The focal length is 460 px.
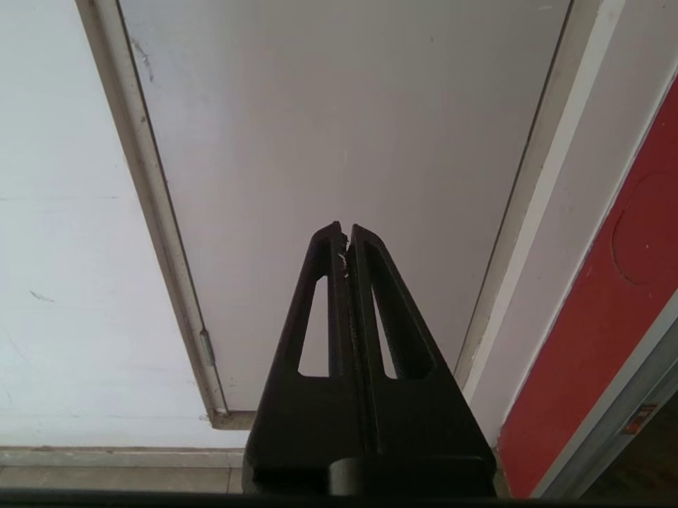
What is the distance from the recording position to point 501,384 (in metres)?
0.954

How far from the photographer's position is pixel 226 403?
3.472 feet

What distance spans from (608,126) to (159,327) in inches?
29.98

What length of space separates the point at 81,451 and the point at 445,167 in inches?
44.50

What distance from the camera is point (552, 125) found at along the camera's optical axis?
0.627m

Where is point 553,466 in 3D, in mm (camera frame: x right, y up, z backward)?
(378, -378, -837)

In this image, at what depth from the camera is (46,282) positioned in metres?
0.743

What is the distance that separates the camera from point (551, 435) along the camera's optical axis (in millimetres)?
839

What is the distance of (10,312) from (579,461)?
1025 millimetres

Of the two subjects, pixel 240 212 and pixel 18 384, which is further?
pixel 18 384

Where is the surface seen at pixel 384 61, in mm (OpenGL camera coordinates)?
(53, 233, -562)

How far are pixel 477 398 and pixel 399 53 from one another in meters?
0.728

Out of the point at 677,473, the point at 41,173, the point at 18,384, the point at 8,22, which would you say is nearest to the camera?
the point at 8,22

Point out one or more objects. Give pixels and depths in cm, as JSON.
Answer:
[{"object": "white door", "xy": [332, 126], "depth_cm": 61.2}]

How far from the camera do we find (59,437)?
1.102m

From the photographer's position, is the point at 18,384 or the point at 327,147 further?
the point at 18,384

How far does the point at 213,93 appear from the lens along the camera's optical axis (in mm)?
577

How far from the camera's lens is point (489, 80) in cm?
58.4
